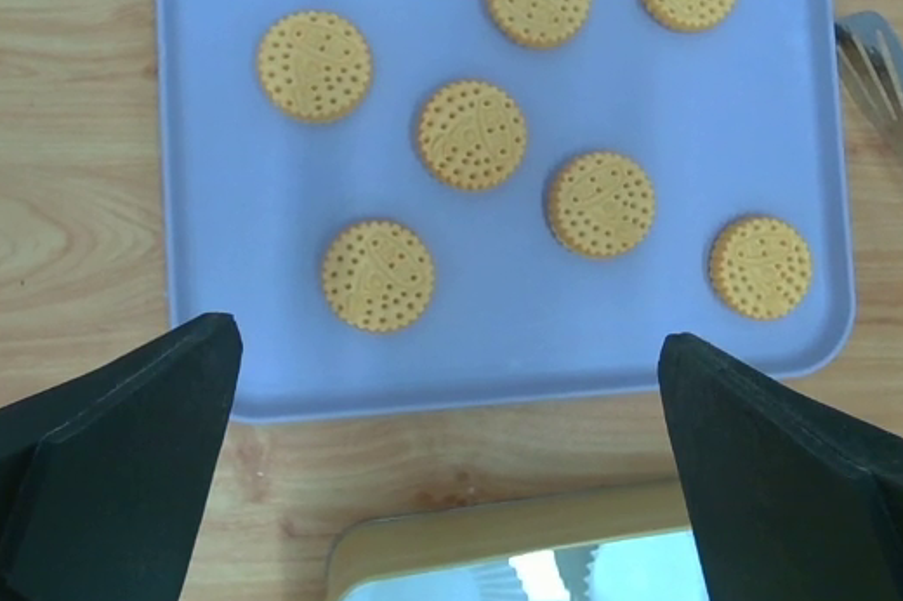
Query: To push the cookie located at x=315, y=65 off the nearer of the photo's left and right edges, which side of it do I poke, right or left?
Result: right
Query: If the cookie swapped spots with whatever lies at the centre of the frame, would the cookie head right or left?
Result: right
